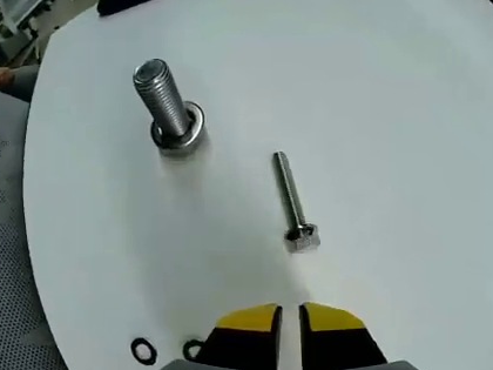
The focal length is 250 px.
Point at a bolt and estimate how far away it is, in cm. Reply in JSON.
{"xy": [302, 237], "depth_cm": 13.8}
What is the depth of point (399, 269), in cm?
14.2
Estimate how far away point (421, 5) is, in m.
0.259
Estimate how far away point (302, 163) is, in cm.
15.8
